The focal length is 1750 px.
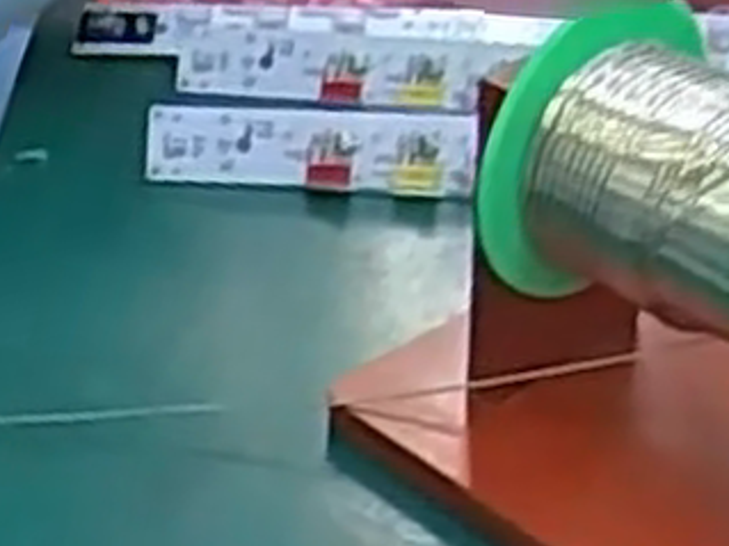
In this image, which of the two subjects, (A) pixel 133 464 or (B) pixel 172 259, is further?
(B) pixel 172 259

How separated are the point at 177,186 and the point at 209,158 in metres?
0.01

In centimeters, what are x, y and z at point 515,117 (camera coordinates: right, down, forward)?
(3.0, -3.1, 35.6)

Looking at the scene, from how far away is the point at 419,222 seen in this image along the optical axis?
0.49 metres

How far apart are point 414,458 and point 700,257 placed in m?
0.08

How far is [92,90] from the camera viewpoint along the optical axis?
553 millimetres

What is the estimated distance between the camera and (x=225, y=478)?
0.39 m

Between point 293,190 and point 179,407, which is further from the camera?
point 293,190

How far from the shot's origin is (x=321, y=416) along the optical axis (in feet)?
1.34

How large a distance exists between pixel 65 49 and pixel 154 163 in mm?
91

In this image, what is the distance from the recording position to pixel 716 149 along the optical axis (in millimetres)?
337

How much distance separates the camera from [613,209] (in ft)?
1.16

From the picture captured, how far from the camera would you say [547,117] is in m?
0.36

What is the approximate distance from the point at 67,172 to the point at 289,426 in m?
0.14

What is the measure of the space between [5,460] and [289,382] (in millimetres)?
71

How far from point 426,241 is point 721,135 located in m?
0.15

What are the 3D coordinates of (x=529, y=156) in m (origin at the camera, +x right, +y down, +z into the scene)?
(0.034, -0.024, 0.364)

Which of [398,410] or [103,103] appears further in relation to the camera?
[103,103]

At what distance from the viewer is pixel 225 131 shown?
0.50 meters

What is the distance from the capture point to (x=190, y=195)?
50.3cm

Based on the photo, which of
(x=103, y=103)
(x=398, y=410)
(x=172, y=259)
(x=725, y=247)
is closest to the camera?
(x=725, y=247)

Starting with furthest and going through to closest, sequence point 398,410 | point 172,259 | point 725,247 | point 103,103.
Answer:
1. point 103,103
2. point 172,259
3. point 398,410
4. point 725,247

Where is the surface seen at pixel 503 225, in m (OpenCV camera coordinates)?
(0.029, -0.010, 0.363)
